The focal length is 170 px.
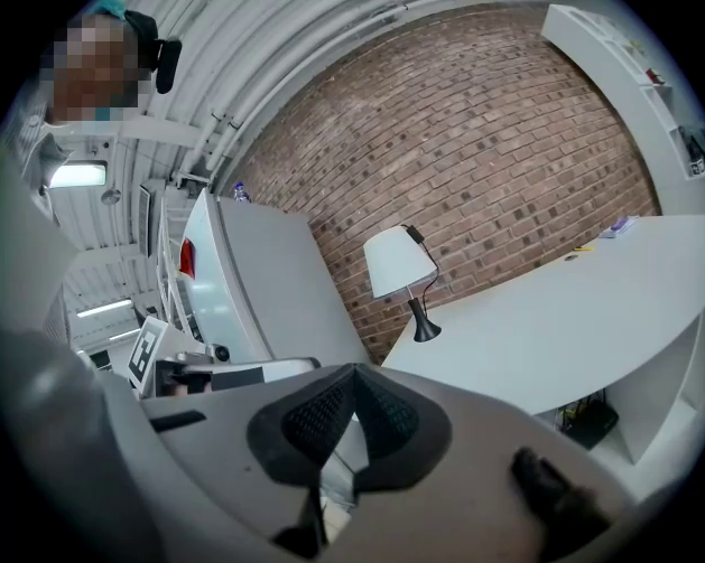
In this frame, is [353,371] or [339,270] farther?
[339,270]

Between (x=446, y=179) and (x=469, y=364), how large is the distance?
2.489ft

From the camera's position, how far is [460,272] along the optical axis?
2.300 feet

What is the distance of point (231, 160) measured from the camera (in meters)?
1.345

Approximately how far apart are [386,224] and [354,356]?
2.251 feet

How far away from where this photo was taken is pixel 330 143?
86.4 cm

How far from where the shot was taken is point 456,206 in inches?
25.81

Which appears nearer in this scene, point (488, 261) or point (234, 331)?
point (234, 331)

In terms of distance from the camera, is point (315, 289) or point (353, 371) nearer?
point (353, 371)

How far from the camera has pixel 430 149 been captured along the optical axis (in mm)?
646

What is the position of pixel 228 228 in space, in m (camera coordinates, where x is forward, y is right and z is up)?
(0.497, -0.430, 0.181)

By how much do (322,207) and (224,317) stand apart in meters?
0.782

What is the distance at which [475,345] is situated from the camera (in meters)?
0.354

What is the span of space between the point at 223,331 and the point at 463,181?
114.8cm

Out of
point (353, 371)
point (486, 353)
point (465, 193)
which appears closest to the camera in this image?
point (353, 371)

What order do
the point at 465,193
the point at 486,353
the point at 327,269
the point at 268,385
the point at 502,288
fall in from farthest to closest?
the point at 327,269 → the point at 465,193 → the point at 502,288 → the point at 486,353 → the point at 268,385

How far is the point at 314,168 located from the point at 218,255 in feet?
2.726

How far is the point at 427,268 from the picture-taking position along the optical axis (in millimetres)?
451

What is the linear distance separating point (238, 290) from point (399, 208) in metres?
0.760

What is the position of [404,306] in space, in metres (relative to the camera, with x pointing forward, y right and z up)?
(0.850, 0.266, -0.128)

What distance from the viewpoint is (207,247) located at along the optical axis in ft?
1.505

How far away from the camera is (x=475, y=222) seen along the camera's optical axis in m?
0.632

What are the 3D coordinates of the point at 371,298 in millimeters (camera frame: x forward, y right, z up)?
(924, 105, -93)
